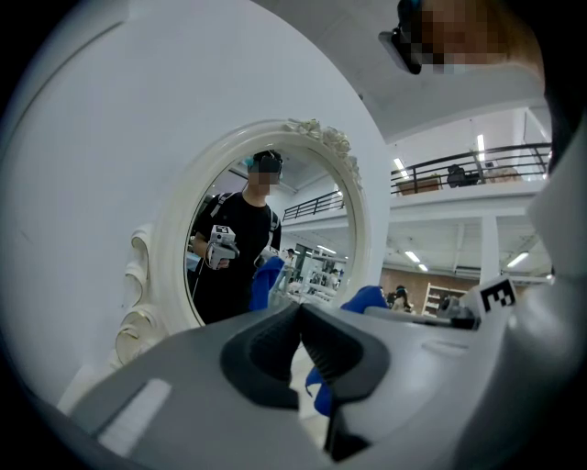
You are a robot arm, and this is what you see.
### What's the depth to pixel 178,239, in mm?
184 mm

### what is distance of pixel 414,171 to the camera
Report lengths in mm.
2290 mm

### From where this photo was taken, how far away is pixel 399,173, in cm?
266.1 cm

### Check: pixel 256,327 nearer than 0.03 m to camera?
No

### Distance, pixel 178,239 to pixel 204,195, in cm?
9.1 cm

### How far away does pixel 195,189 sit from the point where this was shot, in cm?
19.3 cm

